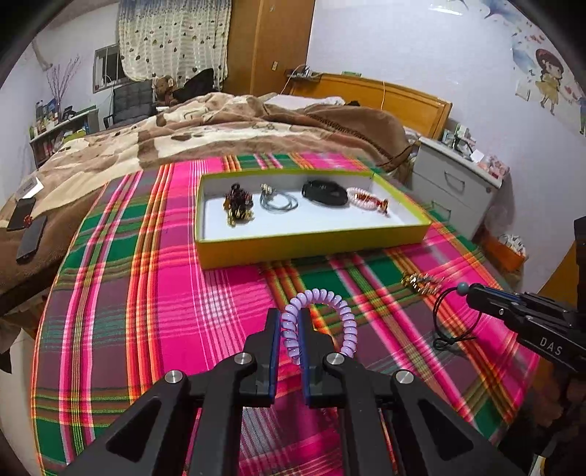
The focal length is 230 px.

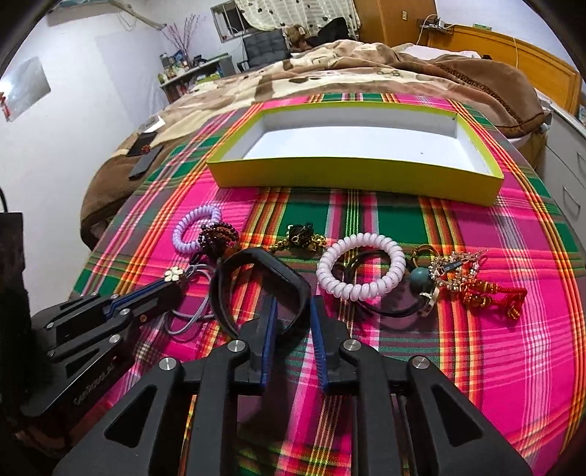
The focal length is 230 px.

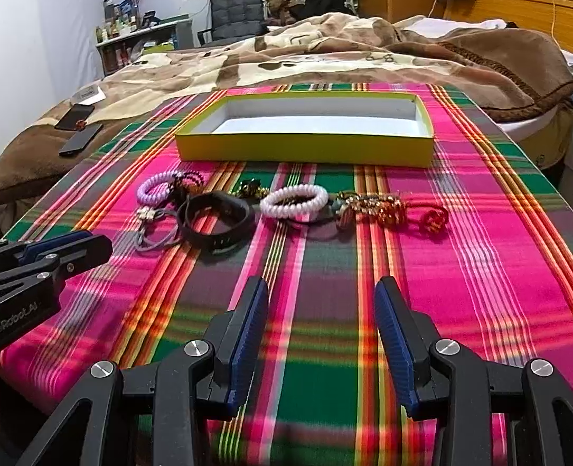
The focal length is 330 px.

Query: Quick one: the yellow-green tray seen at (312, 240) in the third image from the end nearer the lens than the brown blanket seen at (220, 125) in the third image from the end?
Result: yes
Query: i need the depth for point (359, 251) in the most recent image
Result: The depth at point (359, 251) in the most recent image is 0.220 metres.
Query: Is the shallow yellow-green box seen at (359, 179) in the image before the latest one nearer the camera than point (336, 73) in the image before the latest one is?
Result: yes
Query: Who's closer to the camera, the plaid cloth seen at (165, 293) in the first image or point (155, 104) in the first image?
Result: Comparing the plaid cloth seen at (165, 293) in the first image with point (155, 104) in the first image, the nearer to the camera is the plaid cloth seen at (165, 293) in the first image.
